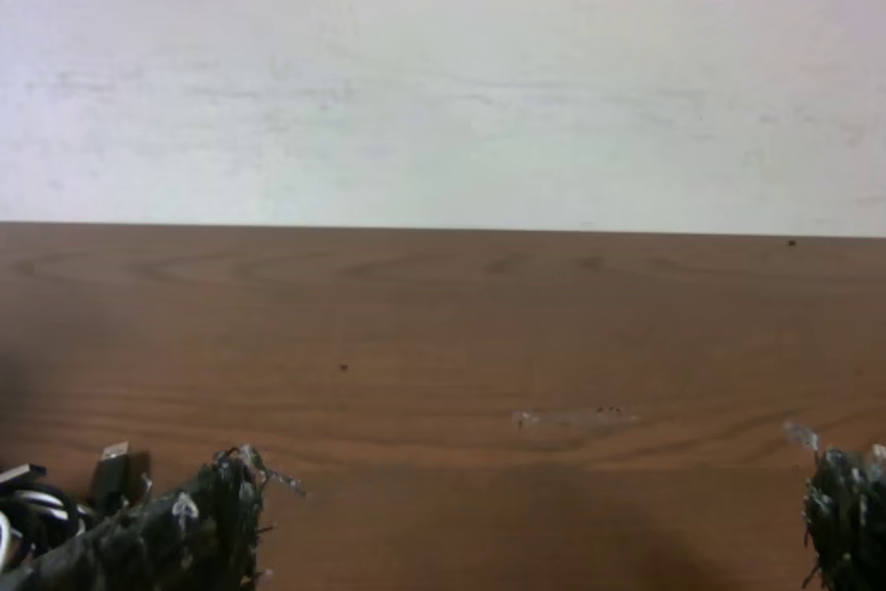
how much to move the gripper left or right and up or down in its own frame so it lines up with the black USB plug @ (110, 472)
The in-plane displacement from the gripper axis to the black USB plug @ (110, 472) amounts to 21.7 centimetres left and 12.9 centimetres down.
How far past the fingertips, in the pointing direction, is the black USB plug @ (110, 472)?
Depth-wise, along the approach, the black USB plug @ (110, 472) lies in front of the fingers by 15.3 centimetres.
